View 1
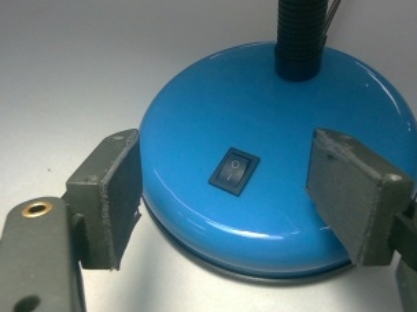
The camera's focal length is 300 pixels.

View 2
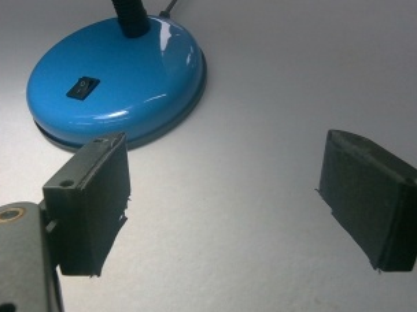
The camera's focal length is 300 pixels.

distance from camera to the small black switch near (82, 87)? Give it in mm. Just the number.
209
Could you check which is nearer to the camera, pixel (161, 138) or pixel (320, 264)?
pixel (320, 264)
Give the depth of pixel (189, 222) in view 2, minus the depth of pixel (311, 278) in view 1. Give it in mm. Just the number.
47
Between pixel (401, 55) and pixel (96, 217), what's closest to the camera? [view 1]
pixel (96, 217)
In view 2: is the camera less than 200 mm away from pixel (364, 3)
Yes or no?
No
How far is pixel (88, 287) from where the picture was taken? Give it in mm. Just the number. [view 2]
153
